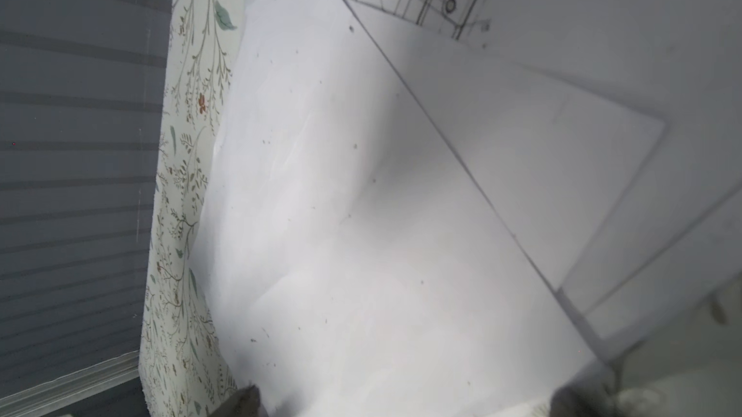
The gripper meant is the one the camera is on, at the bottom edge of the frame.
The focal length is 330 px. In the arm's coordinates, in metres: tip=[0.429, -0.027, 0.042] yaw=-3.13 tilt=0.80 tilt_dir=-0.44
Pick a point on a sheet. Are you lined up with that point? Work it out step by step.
Sheet: at (391, 322)
Going straight down, the gripper lands at: (460, 362)
Gap right in the picture ≈ -0.034 m
Gap up in the picture ≈ 0.004 m
Picture right, in the arm's axes = (cos(yaw), sin(yaw)) = (cos(-3.13), sin(-3.13)) = (-1.000, -0.012)
Picture up, in the arm's axes = (-sin(yaw), cos(yaw)) = (0.012, -1.000)
Move = gap right × picture right + gap up × picture up = -0.034 × (-1.000, -0.012) + 0.004 × (0.012, -1.000) = (0.034, -0.004) m
Goal = tip + move = (0.429, -0.027) + (0.034, -0.004) = (0.463, -0.031) m
Length of the move = √(0.034² + (-0.004)²) = 0.034 m
Lined up (within 0.02 m)? 0.034 ≥ 0.02, so no
